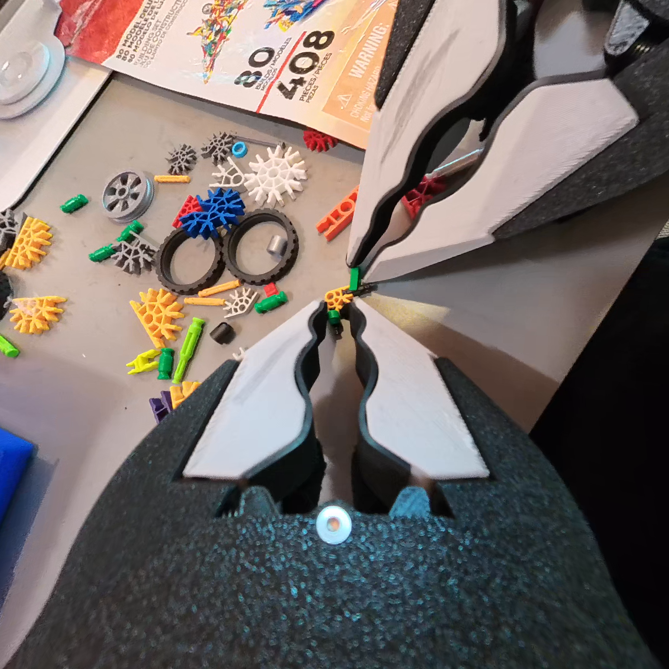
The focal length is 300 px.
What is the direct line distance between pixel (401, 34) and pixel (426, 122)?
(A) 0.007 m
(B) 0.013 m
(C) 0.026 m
C
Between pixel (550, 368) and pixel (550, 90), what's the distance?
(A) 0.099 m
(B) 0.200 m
A
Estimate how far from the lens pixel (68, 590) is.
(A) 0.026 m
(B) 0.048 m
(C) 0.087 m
B
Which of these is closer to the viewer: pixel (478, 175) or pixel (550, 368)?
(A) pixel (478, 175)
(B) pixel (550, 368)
A
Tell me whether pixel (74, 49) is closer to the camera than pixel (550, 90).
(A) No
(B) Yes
A
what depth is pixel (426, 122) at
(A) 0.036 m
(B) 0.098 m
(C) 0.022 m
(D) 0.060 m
B
